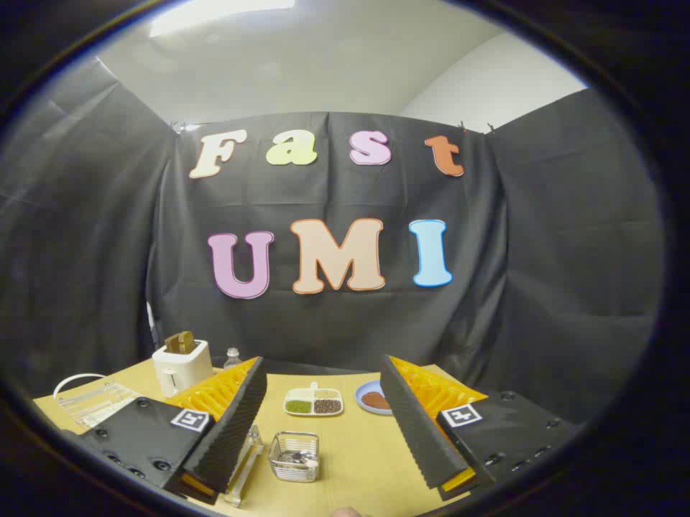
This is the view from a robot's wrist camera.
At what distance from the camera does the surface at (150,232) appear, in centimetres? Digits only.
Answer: 82.7
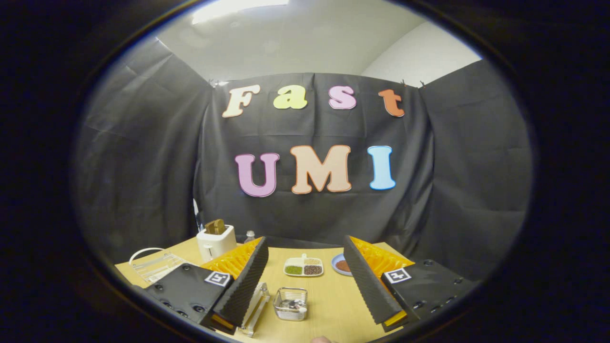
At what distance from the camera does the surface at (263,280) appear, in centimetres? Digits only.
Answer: 43.9
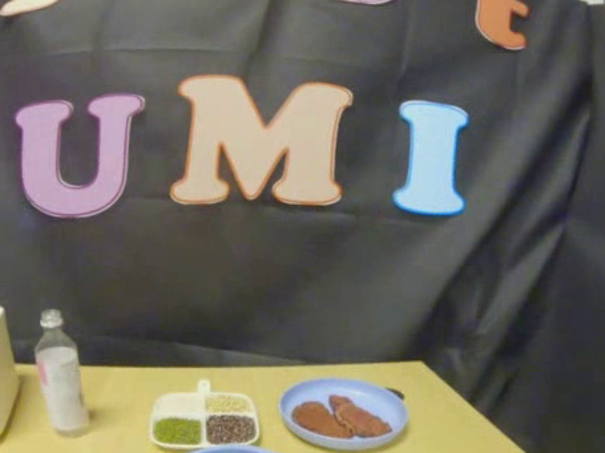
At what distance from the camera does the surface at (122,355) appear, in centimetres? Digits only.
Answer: 84.5
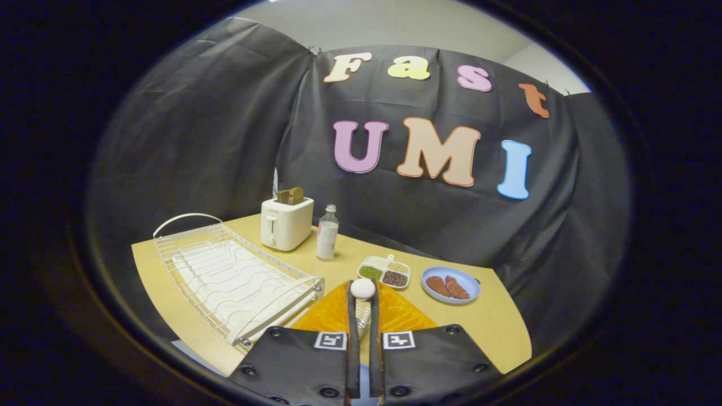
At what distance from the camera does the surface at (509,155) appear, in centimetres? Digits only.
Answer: 60.2
